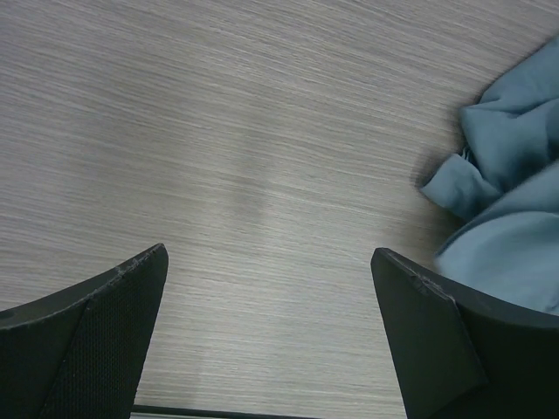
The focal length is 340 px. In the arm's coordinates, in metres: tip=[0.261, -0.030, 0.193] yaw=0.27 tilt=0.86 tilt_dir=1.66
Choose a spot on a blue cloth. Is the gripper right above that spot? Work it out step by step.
Blue cloth: pixel (500, 187)
Spot straight below the gripper: (235, 224)
Gap right in the picture ~ 0.273 m
Gap up in the picture ~ 0.035 m
Picture right, in the arm's axes = (cos(yaw), sin(yaw)) = (cos(0.27), sin(0.27)) = (0.964, 0.267)
Picture up, in the arm's axes = (-sin(yaw), cos(yaw)) = (-0.267, 0.964)
Move = gap right * picture right + gap up * picture up = 0.273 * (0.964, 0.267) + 0.035 * (-0.267, 0.964) = (0.254, 0.107) m
Target = tip + move = (0.261, -0.030) + (0.254, 0.107) = (0.515, 0.077) m
Length of the move = sqrt(0.254**2 + 0.107**2) = 0.276 m
Lined up (within 0.02 m)? 0.276 >= 0.02, so no
